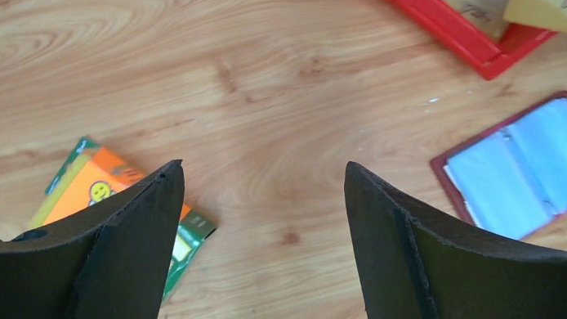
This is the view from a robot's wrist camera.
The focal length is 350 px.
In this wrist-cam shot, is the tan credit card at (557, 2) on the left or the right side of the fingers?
That's right.
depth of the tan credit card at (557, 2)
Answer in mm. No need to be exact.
Depth: 258 millimeters.
